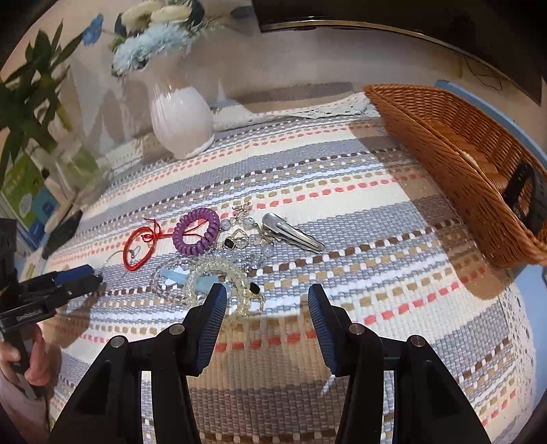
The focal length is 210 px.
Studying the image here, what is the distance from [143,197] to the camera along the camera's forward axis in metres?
0.268

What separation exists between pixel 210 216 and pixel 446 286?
21.3cm

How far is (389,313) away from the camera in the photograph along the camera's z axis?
0.382 ft

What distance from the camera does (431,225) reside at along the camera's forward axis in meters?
0.144

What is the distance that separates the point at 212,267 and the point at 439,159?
217 mm

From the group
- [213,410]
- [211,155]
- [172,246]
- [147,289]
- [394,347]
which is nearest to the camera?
[394,347]

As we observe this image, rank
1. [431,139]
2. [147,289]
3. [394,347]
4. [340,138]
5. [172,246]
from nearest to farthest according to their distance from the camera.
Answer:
[394,347] → [431,139] → [147,289] → [172,246] → [340,138]

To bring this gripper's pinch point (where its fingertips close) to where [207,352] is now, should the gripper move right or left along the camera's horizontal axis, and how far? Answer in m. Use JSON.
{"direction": "left", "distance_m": 0.025}

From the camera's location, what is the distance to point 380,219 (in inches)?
6.38

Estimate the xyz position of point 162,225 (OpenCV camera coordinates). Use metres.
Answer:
(-0.121, -0.010, 0.219)

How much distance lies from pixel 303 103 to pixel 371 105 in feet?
0.404

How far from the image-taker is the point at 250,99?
33.4cm

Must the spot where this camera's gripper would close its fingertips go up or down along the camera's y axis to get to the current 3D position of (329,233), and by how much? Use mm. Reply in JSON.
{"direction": "up", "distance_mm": 37}

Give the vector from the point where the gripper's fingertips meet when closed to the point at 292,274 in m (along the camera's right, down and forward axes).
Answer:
(0.016, -0.007, 0.022)

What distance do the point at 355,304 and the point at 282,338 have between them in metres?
0.053

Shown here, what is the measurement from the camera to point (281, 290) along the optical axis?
0.146m

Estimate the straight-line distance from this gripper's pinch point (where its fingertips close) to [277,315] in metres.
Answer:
0.020

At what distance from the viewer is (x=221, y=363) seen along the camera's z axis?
12.1 centimetres

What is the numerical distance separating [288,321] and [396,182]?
0.555 feet

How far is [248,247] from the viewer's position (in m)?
0.175

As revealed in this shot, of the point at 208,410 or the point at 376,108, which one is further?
the point at 376,108

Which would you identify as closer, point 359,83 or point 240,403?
point 240,403

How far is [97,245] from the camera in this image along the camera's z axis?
234mm

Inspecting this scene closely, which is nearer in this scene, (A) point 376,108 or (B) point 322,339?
(B) point 322,339

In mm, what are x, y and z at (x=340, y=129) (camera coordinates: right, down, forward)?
(102, -149, 264)

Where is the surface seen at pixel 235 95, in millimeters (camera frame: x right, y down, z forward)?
(-64, -266, 339)

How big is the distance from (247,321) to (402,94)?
0.341 metres
